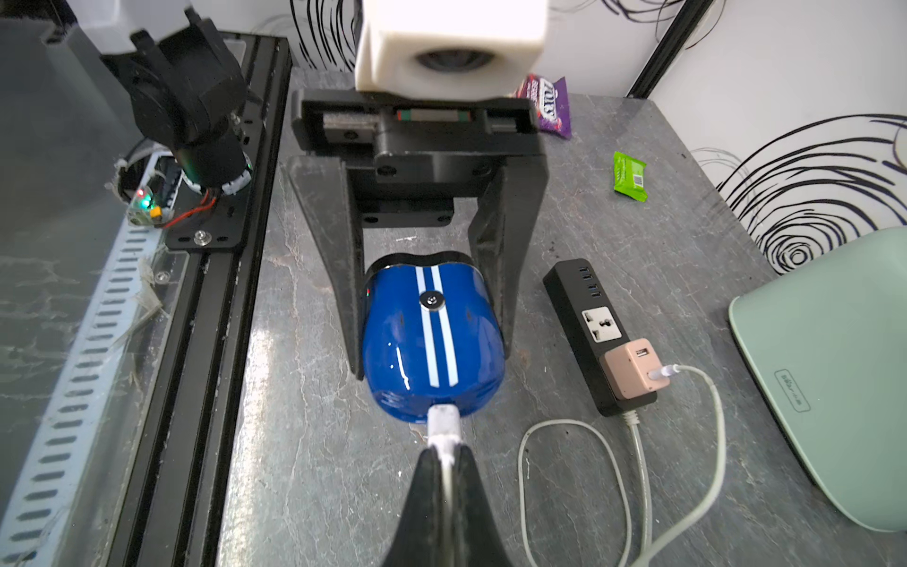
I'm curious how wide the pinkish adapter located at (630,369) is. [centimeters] 5cm.
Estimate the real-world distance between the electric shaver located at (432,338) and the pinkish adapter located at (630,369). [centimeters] 24cm.
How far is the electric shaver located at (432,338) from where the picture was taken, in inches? 4in.
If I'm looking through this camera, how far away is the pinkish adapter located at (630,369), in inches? 11in.
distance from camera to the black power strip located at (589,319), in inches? 13in.
